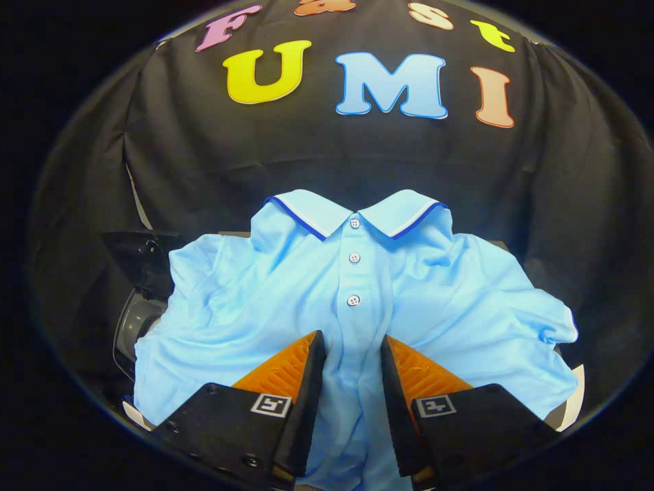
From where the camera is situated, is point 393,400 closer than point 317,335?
Yes

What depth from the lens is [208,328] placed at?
0.137 metres

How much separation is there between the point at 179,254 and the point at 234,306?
96mm

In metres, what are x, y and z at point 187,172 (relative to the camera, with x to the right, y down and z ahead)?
(-0.568, -0.333, 0.722)

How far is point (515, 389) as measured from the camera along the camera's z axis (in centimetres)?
7.1

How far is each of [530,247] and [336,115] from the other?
0.926 metres

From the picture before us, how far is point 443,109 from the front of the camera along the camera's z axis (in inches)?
20.70

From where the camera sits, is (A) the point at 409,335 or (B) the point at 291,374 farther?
(A) the point at 409,335

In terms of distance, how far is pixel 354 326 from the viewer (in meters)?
0.135

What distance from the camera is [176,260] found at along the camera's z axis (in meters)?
0.183

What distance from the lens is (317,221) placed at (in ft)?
0.667

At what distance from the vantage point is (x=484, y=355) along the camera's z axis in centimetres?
10.1

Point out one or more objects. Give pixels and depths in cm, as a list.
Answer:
- light blue polo shirt (351, 286): 16.0 cm

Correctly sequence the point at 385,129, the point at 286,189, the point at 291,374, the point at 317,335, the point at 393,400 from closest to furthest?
the point at 393,400 < the point at 291,374 < the point at 317,335 < the point at 385,129 < the point at 286,189

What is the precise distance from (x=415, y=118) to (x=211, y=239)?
710mm

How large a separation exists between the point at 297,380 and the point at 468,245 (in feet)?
0.700

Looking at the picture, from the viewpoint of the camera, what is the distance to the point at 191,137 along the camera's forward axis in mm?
642

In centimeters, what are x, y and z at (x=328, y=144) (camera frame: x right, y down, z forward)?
(-0.7, -39.0, 68.8)
